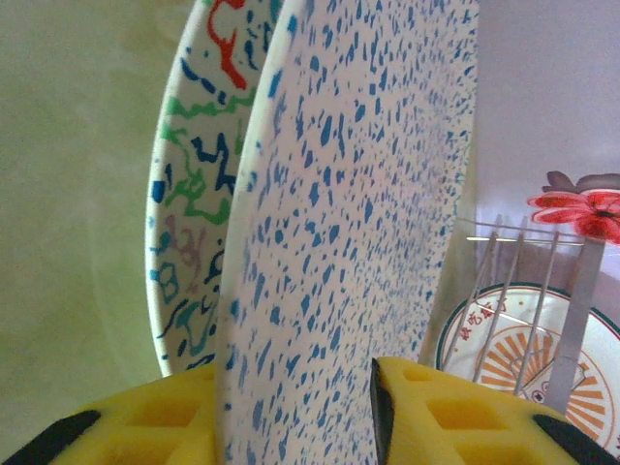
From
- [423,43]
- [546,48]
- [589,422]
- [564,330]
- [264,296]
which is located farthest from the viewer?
[564,330]

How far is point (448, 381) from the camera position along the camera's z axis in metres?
0.075

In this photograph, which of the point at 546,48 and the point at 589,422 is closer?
the point at 546,48

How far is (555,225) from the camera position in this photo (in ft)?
1.215

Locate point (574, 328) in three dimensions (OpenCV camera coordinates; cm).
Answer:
(24.4, 8.9, 34.7)

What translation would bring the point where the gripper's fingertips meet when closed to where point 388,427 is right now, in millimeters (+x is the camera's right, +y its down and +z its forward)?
(16, 13, -13)

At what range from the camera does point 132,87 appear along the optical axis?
0.270ft

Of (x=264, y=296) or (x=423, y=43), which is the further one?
(x=423, y=43)

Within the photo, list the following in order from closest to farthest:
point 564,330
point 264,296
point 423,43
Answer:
1. point 264,296
2. point 423,43
3. point 564,330

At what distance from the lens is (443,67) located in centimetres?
18.4

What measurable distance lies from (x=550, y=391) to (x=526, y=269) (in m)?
0.115

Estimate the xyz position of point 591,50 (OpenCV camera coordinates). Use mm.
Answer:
(182, -118, 245)

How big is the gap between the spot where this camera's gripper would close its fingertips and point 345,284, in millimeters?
30

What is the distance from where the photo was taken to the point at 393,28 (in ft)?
0.365

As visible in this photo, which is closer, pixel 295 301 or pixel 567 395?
pixel 295 301

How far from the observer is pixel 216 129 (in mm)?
92

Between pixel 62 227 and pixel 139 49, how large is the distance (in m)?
0.041

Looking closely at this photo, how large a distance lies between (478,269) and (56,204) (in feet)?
1.248

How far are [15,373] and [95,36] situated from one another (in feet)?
0.229

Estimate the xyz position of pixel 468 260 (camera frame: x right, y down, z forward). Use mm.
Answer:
(161, 28, 385)

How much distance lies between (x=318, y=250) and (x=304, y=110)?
0.035 metres

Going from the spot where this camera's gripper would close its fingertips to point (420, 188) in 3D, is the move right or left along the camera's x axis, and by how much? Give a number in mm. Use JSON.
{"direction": "right", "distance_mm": 56}

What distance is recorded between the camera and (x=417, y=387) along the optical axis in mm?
72

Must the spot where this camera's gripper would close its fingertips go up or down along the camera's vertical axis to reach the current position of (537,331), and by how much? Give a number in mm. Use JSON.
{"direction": "down", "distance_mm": 63}

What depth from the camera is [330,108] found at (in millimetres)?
82

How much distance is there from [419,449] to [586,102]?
305 millimetres

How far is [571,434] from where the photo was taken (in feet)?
0.188
